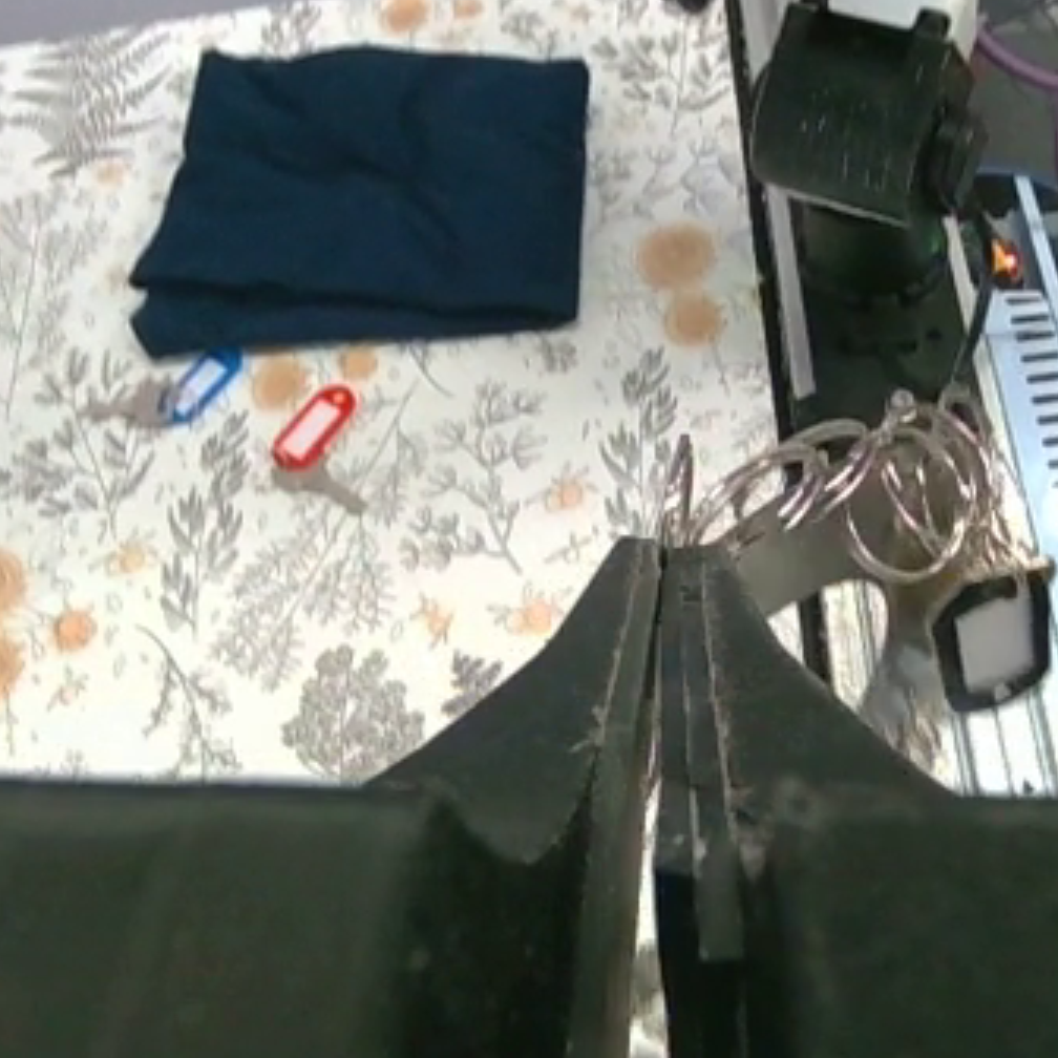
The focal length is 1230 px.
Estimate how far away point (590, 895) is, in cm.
5.4
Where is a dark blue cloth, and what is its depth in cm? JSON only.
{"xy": [366, 193], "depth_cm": 61.3}
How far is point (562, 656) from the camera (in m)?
0.102
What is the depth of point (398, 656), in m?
0.508
